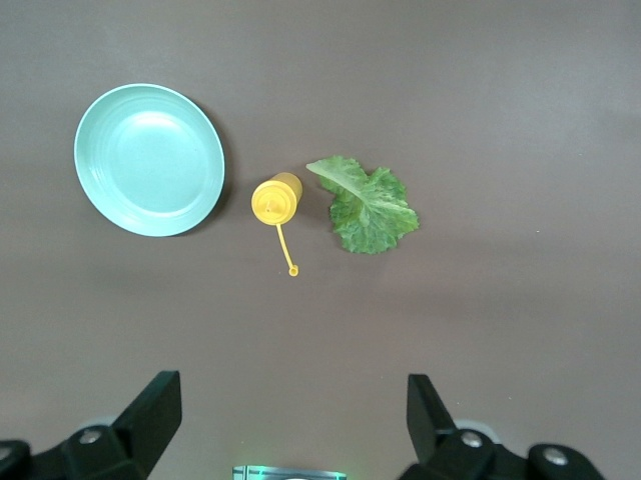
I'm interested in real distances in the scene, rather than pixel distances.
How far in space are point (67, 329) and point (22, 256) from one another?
0.422ft

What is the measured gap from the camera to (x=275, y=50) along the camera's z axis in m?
0.498

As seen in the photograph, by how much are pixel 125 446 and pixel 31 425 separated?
732 mm

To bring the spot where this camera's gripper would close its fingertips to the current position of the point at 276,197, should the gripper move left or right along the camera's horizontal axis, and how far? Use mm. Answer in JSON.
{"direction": "left", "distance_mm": 36}

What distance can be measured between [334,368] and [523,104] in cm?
47.0

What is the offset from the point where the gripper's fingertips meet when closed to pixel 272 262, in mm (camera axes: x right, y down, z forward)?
(-63, -29, 407)

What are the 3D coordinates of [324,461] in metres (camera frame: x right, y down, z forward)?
(0.002, 0.379, 0.662)

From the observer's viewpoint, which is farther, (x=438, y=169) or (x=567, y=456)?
(x=438, y=169)

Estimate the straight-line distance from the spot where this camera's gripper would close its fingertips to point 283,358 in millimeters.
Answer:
468

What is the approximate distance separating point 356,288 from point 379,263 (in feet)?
0.169

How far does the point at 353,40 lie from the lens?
1.620 feet

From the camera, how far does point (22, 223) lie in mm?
558

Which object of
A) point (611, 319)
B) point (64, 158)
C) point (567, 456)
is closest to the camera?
point (567, 456)

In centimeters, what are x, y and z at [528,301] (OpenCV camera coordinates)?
(31.1, 9.1, 58.3)

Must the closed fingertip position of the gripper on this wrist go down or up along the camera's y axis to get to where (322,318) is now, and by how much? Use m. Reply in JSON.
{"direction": "down", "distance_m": 0.058}

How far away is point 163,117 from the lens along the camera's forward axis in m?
0.514

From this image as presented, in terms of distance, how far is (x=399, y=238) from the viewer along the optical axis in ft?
1.829

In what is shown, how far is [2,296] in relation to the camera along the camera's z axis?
587mm

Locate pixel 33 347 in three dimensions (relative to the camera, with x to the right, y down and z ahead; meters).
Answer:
(-0.460, 0.168, 0.610)

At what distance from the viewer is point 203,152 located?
524 millimetres

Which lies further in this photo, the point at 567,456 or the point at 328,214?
the point at 328,214

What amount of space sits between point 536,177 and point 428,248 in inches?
6.99

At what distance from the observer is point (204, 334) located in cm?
60.2

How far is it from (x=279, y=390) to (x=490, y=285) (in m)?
0.368

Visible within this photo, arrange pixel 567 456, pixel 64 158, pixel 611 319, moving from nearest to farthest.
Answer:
pixel 567 456 → pixel 64 158 → pixel 611 319

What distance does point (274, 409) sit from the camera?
636mm
